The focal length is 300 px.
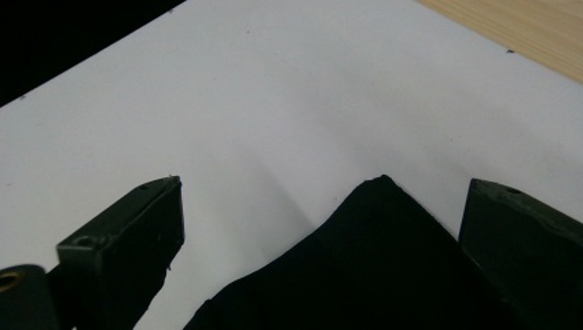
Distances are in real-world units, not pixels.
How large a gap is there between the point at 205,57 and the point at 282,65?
5.7 cm

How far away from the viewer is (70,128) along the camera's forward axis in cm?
19.3

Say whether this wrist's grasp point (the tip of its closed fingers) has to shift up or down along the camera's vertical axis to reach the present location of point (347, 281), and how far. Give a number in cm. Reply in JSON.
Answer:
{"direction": "down", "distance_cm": 3.9}

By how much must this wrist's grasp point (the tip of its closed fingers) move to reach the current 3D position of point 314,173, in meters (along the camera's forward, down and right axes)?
(0.034, -0.002, 0.002)

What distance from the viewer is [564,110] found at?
0.139 m

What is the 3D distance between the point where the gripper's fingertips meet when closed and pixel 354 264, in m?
0.038

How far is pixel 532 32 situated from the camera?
0.192 m

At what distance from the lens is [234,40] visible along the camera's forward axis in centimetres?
20.6

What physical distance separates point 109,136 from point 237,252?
0.378 ft

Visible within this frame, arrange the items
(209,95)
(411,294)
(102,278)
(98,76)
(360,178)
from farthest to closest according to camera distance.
1. (98,76)
2. (209,95)
3. (360,178)
4. (411,294)
5. (102,278)

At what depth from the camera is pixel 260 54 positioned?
19.5 centimetres

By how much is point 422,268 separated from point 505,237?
0.161 feet

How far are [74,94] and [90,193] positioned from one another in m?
0.089

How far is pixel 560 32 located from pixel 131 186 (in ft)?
0.904

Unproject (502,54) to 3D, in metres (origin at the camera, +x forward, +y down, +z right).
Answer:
(0.161, -0.060, 0.115)

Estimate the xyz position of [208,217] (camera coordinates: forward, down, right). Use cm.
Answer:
(14.5, 2.6, -4.0)

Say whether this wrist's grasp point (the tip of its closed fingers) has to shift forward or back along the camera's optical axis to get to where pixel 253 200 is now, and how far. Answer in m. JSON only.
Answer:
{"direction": "forward", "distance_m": 0.033}

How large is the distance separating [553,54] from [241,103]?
19.2 centimetres

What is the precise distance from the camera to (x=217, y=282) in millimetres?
129

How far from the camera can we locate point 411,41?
17.7 cm

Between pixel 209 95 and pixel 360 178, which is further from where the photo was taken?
pixel 209 95

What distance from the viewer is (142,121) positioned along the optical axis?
0.184m

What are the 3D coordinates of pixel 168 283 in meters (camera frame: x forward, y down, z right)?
(0.132, 0.053, -0.055)

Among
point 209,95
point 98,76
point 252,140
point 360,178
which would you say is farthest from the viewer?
point 98,76

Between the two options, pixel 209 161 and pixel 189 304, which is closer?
pixel 189 304

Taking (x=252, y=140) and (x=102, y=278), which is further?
(x=252, y=140)

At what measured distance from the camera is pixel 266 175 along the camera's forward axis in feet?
0.495
